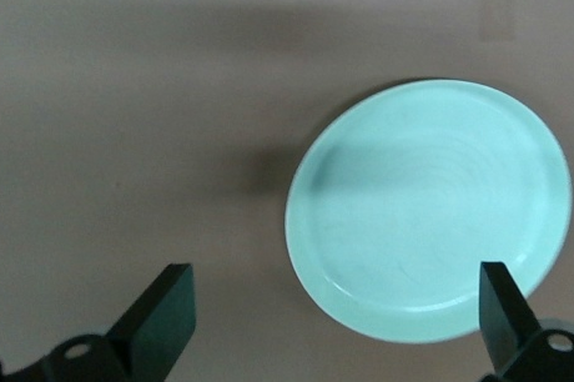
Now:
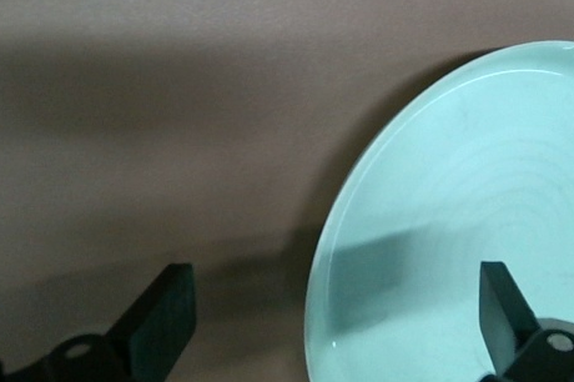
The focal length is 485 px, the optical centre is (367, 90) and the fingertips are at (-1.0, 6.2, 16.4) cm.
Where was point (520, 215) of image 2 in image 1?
[438, 182]
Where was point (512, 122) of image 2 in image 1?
[439, 125]
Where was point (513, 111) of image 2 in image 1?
[441, 118]
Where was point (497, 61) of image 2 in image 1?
[433, 86]
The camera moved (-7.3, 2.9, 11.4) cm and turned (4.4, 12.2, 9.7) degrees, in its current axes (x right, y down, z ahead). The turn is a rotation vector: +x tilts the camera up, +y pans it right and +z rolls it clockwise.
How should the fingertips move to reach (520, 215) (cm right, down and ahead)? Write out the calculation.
Same point in image 1: (438, 182)
Lens distortion: small
Corrected for the turn = (438, 182) rotated by (-4.4, -12.2, -9.7) degrees = (353, 215)
Shift in x = 353 - 520 = -167 px
Pixels from centre = 353 - 367 = -14 px
Depth = (focal length · move right - pixels from centre · move ahead) / shift = (485 · (-7.3) - (-14) · 11.4) / (-167) = (-3540.5 - (-159.6)) / (-167) = -3380.9 / (-167) = 20.2 cm
Right of the camera = (x - centre x) · depth / focal length = (520 - 367) · 20.2 / 485 = 6.4 cm
Down from the camera = (y - centre y) · depth / focal length = (215 - 90) · 20.2 / 485 = 5.2 cm
Offset = (right, down, depth) - fingertips = (6.4, 5.2, 20.2) - (-1.0, 6.2, 16.4) = (7.4, -1.0, 3.8) cm
Would closing now pinch that exact spot? no
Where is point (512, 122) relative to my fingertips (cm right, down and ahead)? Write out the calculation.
Same point in image 1: (439, 125)
Lens distortion: small
Corrected for the turn = (439, 125) rotated by (-4.4, -12.2, -9.7) degrees = (344, 158)
Shift in x = 344 - 512 = -168 px
Pixels from centre = 344 - 367 = -23 px
Depth = (focal length · move right - pixels from centre · move ahead) / shift = (485 · (-7.3) - (-23) · 11.4) / (-168) = (-3540.5 - (-262.2)) / (-168) = -3278.3 / (-168) = 19.5 cm
Right of the camera = (x - centre x) · depth / focal length = (512 - 367) · 19.5 / 485 = 5.8 cm
Down from the camera = (y - centre y) · depth / focal length = (122 - 90) · 19.5 / 485 = 1.3 cm
Offset = (right, down, depth) - fingertips = (5.8, 1.3, 19.5) - (-1.0, 6.2, 16.4) = (6.8, -4.9, 3.1) cm
Would closing now pinch that exact spot? no
